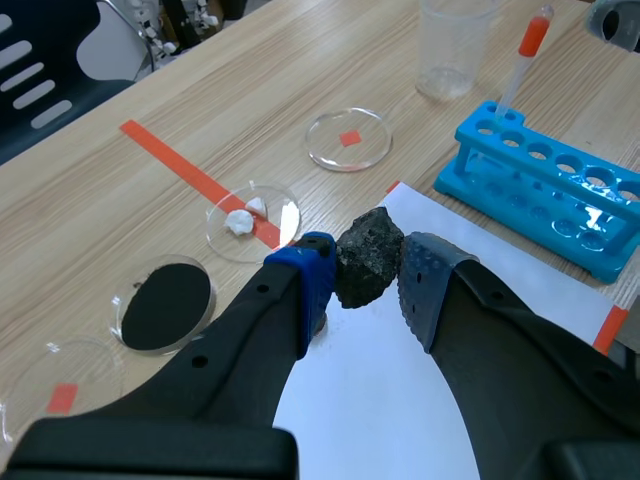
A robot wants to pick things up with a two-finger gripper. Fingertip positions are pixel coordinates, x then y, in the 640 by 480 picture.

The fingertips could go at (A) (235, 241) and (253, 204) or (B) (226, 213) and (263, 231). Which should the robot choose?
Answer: B

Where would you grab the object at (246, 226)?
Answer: [[208, 227], [273, 224]]

